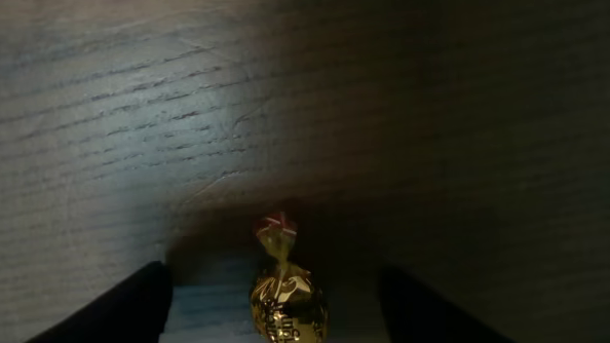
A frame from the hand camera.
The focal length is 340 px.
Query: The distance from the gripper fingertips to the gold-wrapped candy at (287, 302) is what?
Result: 1.4 cm
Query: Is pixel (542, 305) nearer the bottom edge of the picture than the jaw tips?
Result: yes
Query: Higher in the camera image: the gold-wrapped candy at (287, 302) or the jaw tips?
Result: the jaw tips
